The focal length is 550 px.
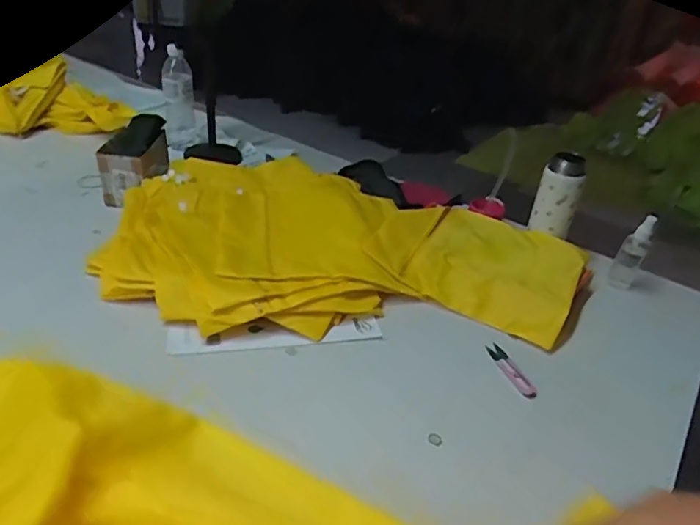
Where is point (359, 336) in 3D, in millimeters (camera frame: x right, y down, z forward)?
(14, 104, 770)

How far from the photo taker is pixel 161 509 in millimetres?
461

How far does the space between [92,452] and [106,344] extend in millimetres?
312

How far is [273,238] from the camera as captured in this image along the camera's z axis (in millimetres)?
950

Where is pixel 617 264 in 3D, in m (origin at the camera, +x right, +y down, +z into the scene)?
(0.476, 0.003, 0.975)

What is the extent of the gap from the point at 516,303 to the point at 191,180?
59.5 cm

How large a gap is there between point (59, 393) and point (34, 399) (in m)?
0.020

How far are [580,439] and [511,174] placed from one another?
1.496ft

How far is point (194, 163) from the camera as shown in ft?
3.305

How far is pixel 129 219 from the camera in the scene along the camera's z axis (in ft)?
2.942

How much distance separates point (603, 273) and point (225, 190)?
2.292ft

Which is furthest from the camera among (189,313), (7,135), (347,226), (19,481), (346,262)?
(7,135)

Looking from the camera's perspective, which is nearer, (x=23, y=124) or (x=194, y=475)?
(x=194, y=475)

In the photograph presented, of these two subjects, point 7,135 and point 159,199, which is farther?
point 7,135

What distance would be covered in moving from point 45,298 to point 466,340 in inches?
24.70

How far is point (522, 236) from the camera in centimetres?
96.4

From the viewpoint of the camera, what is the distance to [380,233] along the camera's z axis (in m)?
0.913

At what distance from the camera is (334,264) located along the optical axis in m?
0.852

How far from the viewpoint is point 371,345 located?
76.3 centimetres

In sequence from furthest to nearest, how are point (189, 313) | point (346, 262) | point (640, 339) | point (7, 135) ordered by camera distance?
point (7, 135) > point (640, 339) > point (346, 262) > point (189, 313)

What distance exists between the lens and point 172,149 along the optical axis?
1236 mm

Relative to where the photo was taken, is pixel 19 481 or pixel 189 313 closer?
pixel 19 481

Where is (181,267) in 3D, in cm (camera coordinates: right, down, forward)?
(-23.9, 0.8, 77.6)
